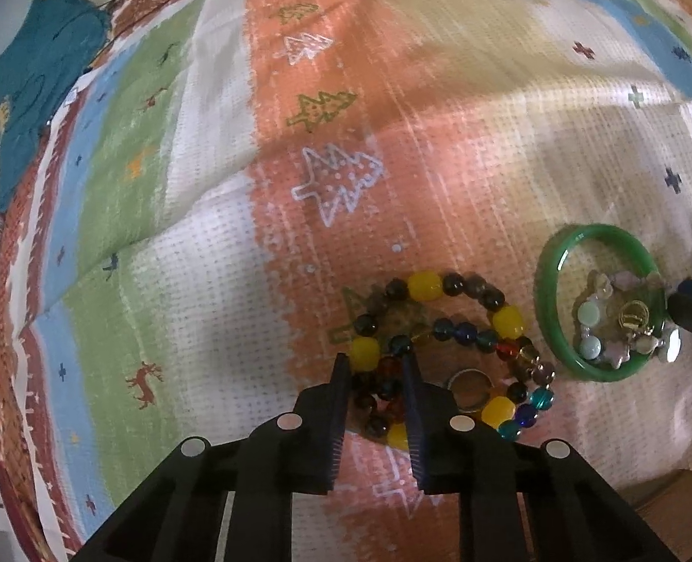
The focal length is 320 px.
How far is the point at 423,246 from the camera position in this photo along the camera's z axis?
0.135 meters

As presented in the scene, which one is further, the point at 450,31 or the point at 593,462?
the point at 450,31

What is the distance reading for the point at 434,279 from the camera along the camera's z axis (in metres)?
0.127

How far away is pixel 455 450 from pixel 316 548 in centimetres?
9.8

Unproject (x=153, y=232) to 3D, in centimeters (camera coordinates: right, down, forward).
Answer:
(-11.8, -3.0, 16.7)

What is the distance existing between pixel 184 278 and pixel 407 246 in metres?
0.113

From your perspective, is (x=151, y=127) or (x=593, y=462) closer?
(x=593, y=462)

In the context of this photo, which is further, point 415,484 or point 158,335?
point 158,335

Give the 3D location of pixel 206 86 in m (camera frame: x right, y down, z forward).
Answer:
(-0.112, -0.150, 0.196)

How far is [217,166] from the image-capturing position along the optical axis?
0.561 feet

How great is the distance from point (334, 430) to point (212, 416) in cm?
8.7

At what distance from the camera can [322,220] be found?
144 millimetres

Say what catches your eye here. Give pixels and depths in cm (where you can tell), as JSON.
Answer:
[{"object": "metal ring", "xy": [468, 386]}, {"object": "green bangle", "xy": [550, 318]}, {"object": "striped cloth", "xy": [318, 153], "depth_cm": 14.0}, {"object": "teal garment", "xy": [34, 76]}]

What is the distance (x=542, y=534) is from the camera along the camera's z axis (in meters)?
0.043

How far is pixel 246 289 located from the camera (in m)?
0.145

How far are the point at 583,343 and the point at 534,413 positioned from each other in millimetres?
38

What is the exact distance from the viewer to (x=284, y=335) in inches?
5.42

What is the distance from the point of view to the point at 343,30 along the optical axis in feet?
0.583
